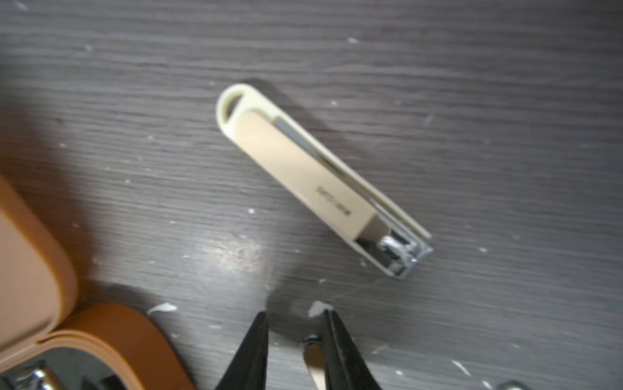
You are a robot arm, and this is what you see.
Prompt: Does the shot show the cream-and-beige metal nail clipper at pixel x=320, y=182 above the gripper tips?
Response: Yes

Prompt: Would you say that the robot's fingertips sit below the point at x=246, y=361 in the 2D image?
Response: No

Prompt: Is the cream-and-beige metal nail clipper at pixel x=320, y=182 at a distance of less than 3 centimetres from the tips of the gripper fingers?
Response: No

